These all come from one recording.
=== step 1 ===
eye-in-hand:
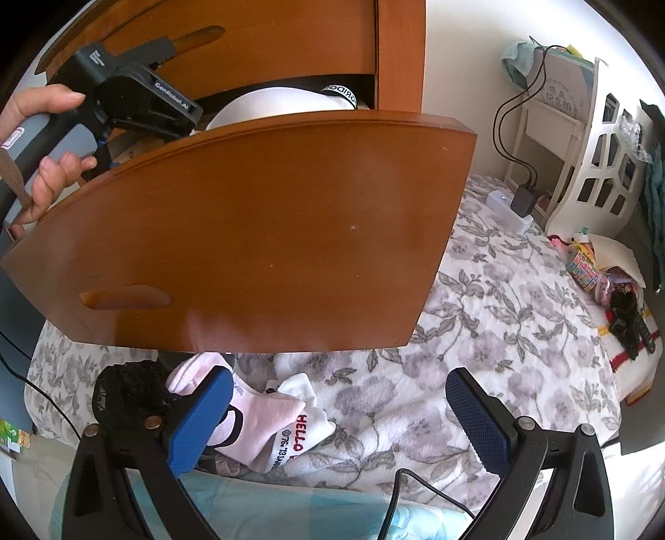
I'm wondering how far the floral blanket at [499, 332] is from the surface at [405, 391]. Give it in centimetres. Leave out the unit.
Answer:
16.1
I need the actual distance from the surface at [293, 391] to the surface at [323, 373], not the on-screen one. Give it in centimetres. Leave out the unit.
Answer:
4.1
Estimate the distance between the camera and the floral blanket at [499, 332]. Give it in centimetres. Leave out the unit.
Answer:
29.7
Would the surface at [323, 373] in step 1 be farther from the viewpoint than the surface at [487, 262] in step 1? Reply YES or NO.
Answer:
NO
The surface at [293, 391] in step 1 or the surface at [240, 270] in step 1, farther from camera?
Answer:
surface at [293, 391] in step 1
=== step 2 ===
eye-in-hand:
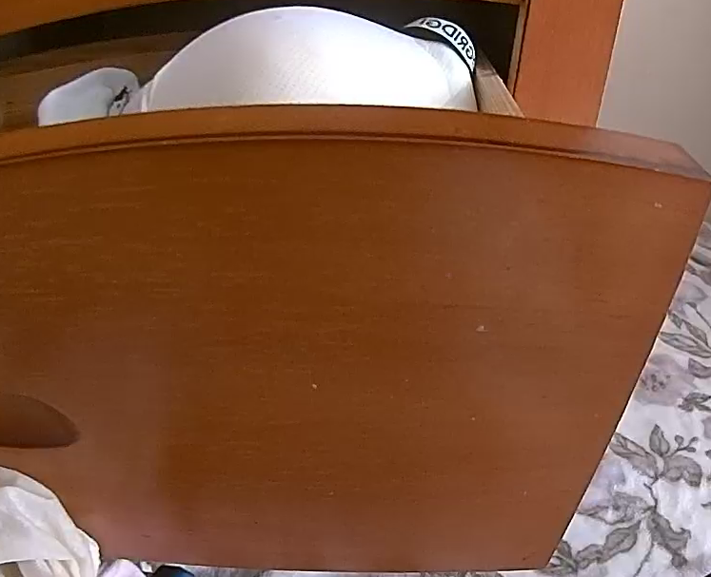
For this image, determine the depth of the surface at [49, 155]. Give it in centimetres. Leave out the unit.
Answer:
9.6
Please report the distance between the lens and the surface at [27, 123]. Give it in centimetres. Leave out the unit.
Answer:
38.8
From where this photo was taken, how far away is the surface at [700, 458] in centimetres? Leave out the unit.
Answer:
34.9
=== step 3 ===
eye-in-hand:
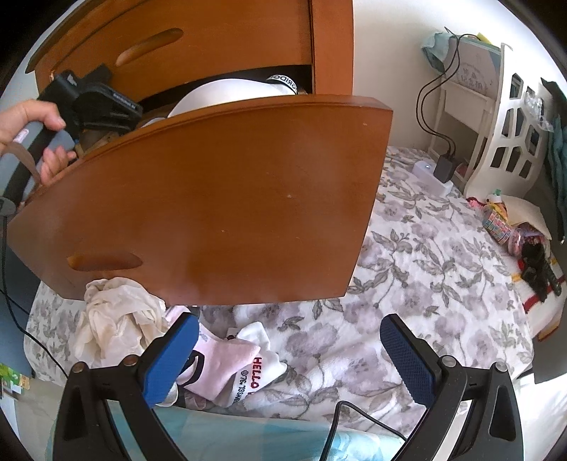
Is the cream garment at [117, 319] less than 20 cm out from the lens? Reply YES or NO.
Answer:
YES
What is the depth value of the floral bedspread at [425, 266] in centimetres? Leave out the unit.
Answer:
31.2
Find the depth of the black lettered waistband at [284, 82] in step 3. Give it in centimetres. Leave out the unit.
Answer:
18.9
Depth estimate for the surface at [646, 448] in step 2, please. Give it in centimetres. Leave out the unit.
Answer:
36.0
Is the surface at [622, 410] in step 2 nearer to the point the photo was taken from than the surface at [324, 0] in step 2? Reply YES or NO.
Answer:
YES
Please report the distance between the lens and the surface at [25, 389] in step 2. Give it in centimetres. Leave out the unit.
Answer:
13.0
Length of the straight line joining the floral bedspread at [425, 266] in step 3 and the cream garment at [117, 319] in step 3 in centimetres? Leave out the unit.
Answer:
41.0
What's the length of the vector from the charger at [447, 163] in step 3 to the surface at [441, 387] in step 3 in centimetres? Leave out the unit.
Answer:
51.6
